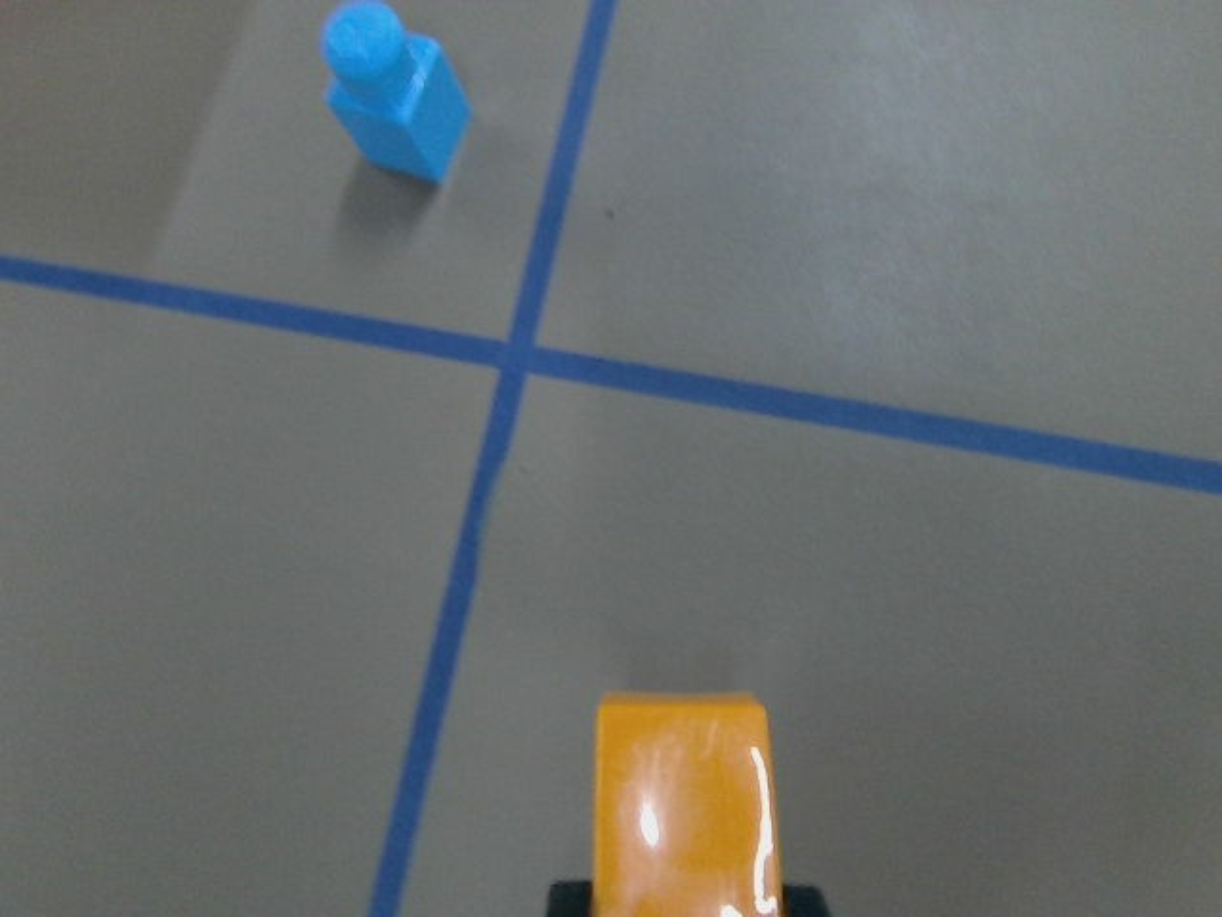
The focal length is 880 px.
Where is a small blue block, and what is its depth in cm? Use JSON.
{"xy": [396, 96], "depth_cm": 28.6}
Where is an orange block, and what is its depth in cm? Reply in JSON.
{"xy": [684, 801], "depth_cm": 16.6}
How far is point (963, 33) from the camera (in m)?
0.308
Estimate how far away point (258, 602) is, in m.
0.298
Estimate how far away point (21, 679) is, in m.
0.304
